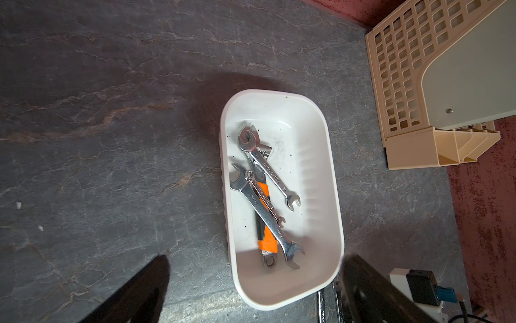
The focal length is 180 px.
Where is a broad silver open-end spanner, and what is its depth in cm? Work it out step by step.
Position in the image: (248, 146)
Edges: (240, 133), (293, 204)
Apparent size = sqrt((293 - 240)**2 + (204 - 133)**2) = 89 px
Actual size ~ 13.9 cm
Distance from the camera = focal length * actual size / apparent size = 180 * 13.9 / 89 = 28.1 cm
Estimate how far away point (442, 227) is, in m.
0.479
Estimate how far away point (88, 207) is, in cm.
20.3
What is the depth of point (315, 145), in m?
0.291
